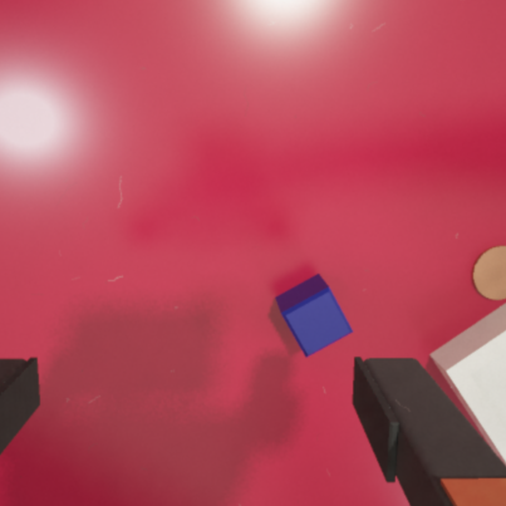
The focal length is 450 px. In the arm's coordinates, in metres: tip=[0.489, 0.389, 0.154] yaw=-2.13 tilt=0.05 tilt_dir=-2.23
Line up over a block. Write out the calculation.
Block: pixel (313, 315)
Where the gripper would land: (208, 272)
Offset right in the image ≈ 0.042 m
Offset up in the image ≈ -0.013 m
Image right, in the arm's axes = (cos(yaw), sin(yaw)) = (cos(-2.13), sin(-2.13)) = (-0.531, -0.848)
Image up, in the arm's axes = (-sin(yaw), cos(yaw)) = (0.848, -0.531)
Move = offset right × image right + offset up × image up = 0.042 × (-0.531, -0.848) + (-0.013) × (0.848, -0.531) = (-0.033, -0.029) m
Goal = tip + move = (0.489, 0.389) + (-0.033, -0.029) = (0.456, 0.360) m
Length of the move = √((-0.033)² + (-0.029)²) = 0.044 m
Already lined up (within 0.02 m)? 0.044 ≥ 0.02, so no
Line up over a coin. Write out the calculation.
Coin: pixel (499, 273)
Where the gripper would land: (208, 272)
Offset right in the image ≈ 0.131 m
Offset up in the image ≈ -0.002 m
Image right, in the arm's axes = (cos(yaw), sin(yaw)) = (cos(-2.13), sin(-2.13)) = (-0.531, -0.848)
Image up, in the arm's axes = (-sin(yaw), cos(yaw)) = (0.848, -0.531)
Move = offset right × image right + offset up × image up = 0.131 × (-0.531, -0.848) + (-0.002) × (0.848, -0.531) = (-0.071, -0.110) m
Goal = tip + move = (0.489, 0.389) + (-0.071, -0.110) = (0.418, 0.279) m
Length of the move = √((-0.071)² + (-0.110)²) = 0.131 m
Already lined up (within 0.02 m)? 0.131 ≥ 0.02, so no
